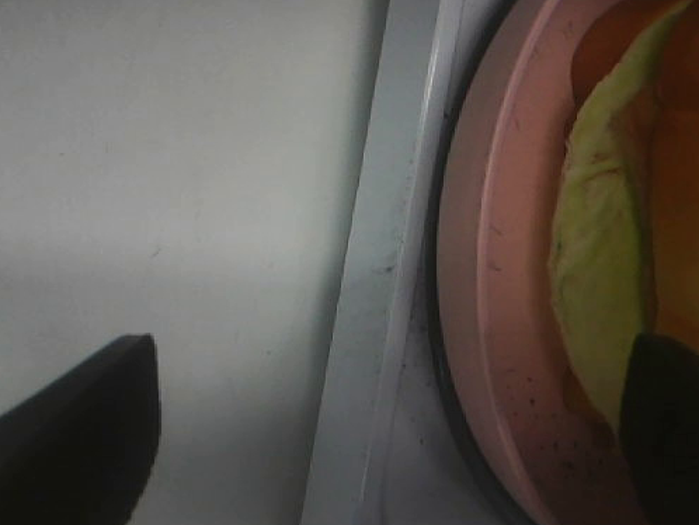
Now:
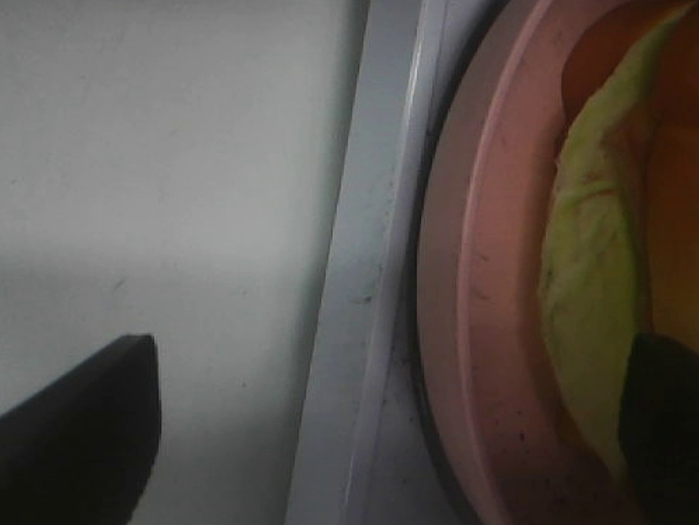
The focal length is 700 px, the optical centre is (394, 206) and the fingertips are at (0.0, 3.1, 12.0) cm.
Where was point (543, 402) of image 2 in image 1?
[552, 368]
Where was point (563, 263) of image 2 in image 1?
[572, 237]
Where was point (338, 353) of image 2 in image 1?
[360, 321]
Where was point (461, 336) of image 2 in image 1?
[479, 308]
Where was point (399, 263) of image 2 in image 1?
[419, 235]
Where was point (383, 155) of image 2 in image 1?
[404, 134]
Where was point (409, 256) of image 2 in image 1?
[429, 230]
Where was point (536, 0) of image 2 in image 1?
out of view
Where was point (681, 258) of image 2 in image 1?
[683, 232]
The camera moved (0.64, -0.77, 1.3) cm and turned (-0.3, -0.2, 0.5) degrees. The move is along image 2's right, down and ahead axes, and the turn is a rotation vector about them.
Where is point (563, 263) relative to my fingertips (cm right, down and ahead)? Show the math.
In image 1: (572, 237)
Lens distortion: small
Corrected for the turn = (572, 237) rotated by (0.3, 0.2, -0.5) degrees = (575, 232)
Disparity in y = 232 - 263 = -31 px
Pixels from centre = 232 - 206 = 26 px
Depth = (focal length * move down - pixels from centre * move ahead) / disparity = (700 * (-0.77) - 26 * 1.3) / (-31) = (-539 - 33.8) / (-31) = -572.8 / (-31) = 18.5 cm
Right of the camera = (x - centre x) * depth / focal length = (563 - 394) * 18.5 / 700 = 4.5 cm
Down from the camera = (y - centre y) * depth / focal length = (263 - 206) * 18.5 / 700 = 1.5 cm
From the fingertips = (right, down, depth) - fingertips = (4.5, 1.5, 18.5) - (0.0, 3.1, 12.0) = (4.5, -1.6, 6.5) cm
If I closed now, would that point be between the fingertips? no
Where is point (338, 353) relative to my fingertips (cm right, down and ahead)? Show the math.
In image 1: (360, 321)
Lens distortion: small
Corrected for the turn = (360, 321) rotated by (0.3, 0.2, -0.5) degrees = (363, 318)
Disparity in y = 318 - 353 = -35 px
Pixels from centre = 318 - 206 = 112 px
Depth = (focal length * move down - pixels from centre * move ahead) / disparity = (700 * (-0.77) - 112 * 1.3) / (-35) = (-539 - 145.6) / (-35) = -684.6 / (-35) = 19.6 cm
Right of the camera = (x - centre x) * depth / focal length = (338 - 394) * 19.6 / 700 = -1.6 cm
Down from the camera = (y - centre y) * depth / focal length = (353 - 206) * 19.6 / 700 = 4.1 cm
From the fingertips = (right, down, depth) - fingertips = (-1.6, 4.1, 19.6) - (0.0, 3.1, 12.0) = (-1.6, 1.0, 7.6) cm
If I closed now, would that point be between the fingertips? no
